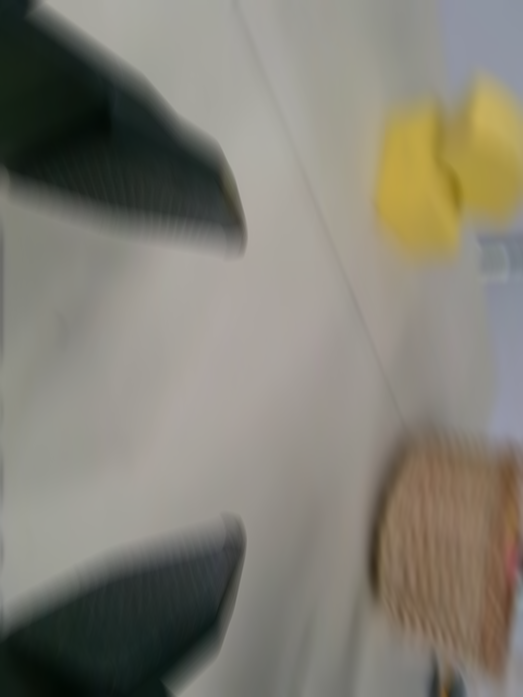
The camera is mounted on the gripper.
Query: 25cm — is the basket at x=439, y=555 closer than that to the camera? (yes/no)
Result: No
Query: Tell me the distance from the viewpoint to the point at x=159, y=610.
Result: Its depth is about 7.4cm.
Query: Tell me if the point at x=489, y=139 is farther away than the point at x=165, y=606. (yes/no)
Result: Yes
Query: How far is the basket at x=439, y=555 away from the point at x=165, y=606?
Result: Best guess: 34.6cm.
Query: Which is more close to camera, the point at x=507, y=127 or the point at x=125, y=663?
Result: That would be the point at x=125, y=663.
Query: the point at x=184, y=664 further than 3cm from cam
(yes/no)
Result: Yes
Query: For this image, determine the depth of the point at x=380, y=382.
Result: Approximately 39.9cm.
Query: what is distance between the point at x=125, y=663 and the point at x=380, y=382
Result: It comes to 36.3cm.
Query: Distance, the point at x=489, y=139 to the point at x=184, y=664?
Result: roughly 39.7cm
